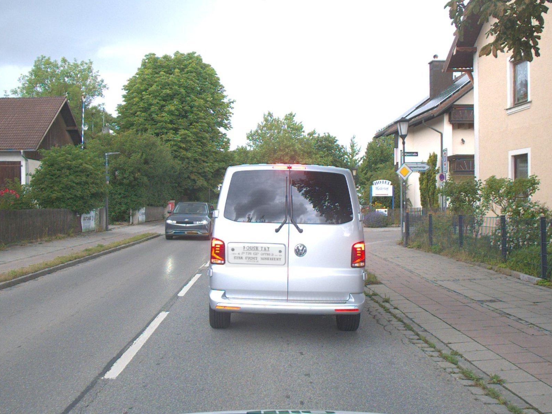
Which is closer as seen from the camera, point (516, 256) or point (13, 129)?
point (516, 256)

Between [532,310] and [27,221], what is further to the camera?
[27,221]

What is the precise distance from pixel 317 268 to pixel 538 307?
3922 mm

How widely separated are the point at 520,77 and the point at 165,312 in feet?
46.5

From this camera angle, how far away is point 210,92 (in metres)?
50.7

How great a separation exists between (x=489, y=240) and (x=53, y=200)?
16.9m

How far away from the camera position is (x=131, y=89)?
50768 mm

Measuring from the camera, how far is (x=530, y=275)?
10.6 m

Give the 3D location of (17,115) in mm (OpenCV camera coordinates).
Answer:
(-18873, -6345, 40175)

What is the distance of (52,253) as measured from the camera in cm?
1583

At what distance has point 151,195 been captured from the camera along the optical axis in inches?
1546

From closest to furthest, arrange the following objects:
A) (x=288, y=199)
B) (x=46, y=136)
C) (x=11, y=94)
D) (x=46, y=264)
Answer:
(x=288, y=199) < (x=46, y=264) < (x=46, y=136) < (x=11, y=94)

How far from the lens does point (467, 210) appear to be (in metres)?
15.2

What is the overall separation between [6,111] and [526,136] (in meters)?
36.5

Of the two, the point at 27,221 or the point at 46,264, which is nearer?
the point at 46,264

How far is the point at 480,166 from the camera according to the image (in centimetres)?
1974

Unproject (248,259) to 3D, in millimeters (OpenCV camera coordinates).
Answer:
(-299, 551, 6161)

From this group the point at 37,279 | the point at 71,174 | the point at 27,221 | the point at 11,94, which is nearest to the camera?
the point at 37,279

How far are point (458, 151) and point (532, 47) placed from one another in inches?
1341

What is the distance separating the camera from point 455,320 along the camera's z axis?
24.2 ft

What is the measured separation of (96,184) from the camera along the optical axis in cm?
2404

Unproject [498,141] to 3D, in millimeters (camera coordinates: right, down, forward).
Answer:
(7293, -2036, 18471)

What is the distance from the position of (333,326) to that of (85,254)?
10.4 metres
